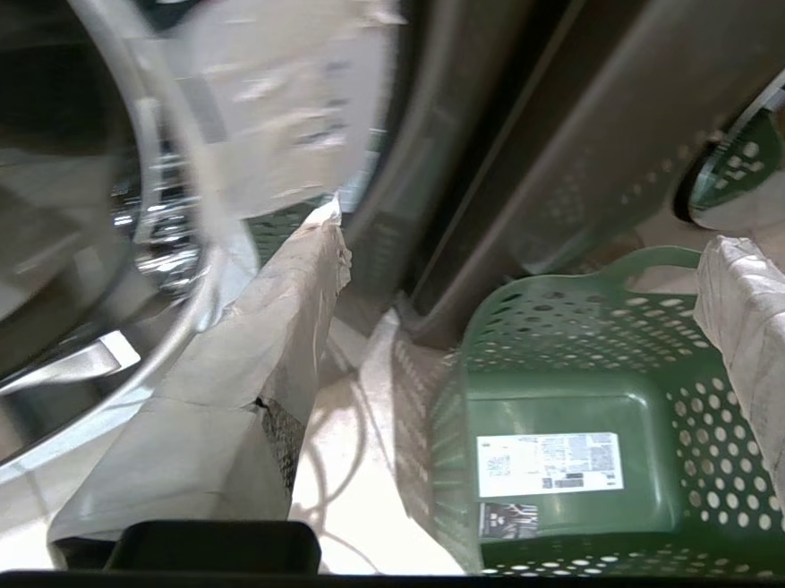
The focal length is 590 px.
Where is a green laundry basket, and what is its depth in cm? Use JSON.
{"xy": [588, 358], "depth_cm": 70.8}
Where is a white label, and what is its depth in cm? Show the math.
Location: (552, 464)
Endpoints: (548, 435), (551, 493)
Size in pixels = √((551 - 548)² + (493 - 435)²) = 58 px
Actual size ≈ 7.0 cm
Distance = focal length · actual size / size in pixels = 590 · 7.0 / 58 = 71.2 cm
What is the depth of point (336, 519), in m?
0.658
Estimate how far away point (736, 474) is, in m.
0.634
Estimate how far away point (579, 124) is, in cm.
28.6
